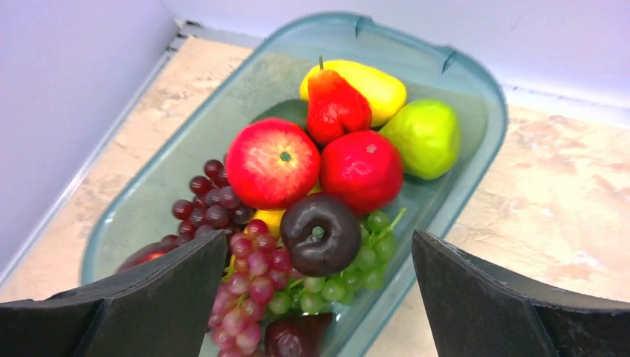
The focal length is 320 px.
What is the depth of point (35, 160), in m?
0.43
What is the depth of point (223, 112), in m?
0.33
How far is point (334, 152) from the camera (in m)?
0.27
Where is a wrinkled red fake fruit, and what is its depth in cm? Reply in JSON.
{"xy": [294, 334], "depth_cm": 25.3}
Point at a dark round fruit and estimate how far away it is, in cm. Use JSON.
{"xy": [182, 206], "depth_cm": 30.8}
